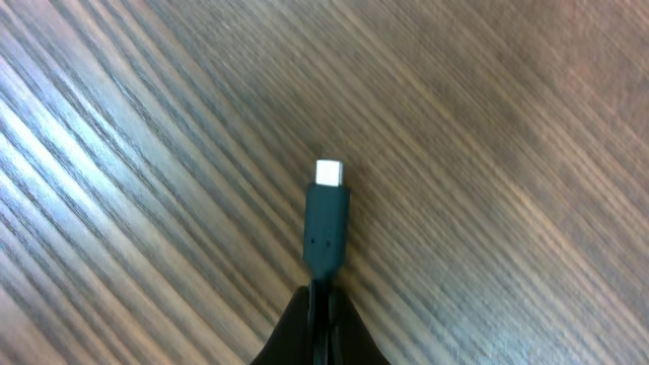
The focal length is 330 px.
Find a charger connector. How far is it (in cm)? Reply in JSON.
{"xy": [327, 228], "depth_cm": 9.0}
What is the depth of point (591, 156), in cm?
9.3
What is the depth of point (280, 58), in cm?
9.6
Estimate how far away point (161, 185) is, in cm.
9.9
